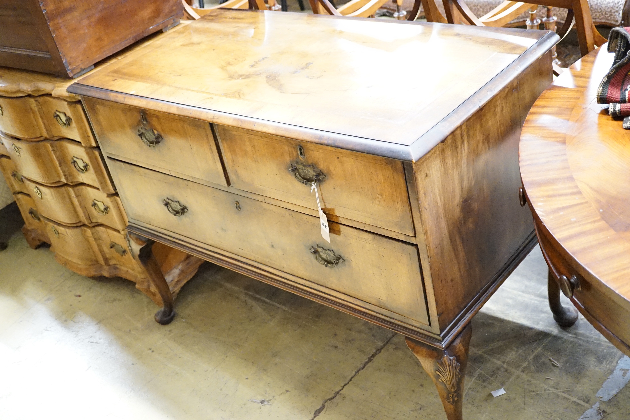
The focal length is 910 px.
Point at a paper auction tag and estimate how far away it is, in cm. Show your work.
Location: (321, 216)
Opposite edges: (312, 182), (329, 243)
Apparent size = √((329 - 312)² + (243 - 182)²) = 63 px
True size ≈ 14.2 cm
Distance from the camera = focal length × true size / apparent size = 910 × 14.2 / 63 = 205.1 cm
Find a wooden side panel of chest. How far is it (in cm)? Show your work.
Location: (476, 201)
Opposite edges: (444, 329), (544, 55)
Apparent size = √((544 - 444)² + (329 - 55)²) = 292 px
True size ≈ 65.4 cm
Distance from the camera = focal length × true size / apparent size = 910 × 65.4 / 292 = 203.8 cm
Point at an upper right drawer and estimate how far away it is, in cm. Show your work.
Location: (326, 167)
Opposite edges: (222, 148), (407, 204)
Apparent size = √((407 - 222)² + (204 - 148)²) = 193 px
True size ≈ 42.4 cm
Distance from the camera = focal length × true size / apparent size = 910 × 42.4 / 193 = 199.9 cm
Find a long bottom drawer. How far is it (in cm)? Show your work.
Location: (279, 240)
Opposite edges: (115, 182), (423, 290)
Apparent size = √((423 - 115)² + (290 - 182)²) = 326 px
True size ≈ 79.0 cm
Distance from the camera = focal length × true size / apparent size = 910 × 79.0 / 326 = 220.5 cm
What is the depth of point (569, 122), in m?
1.787
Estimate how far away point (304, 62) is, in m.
2.254
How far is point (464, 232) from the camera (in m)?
2.030
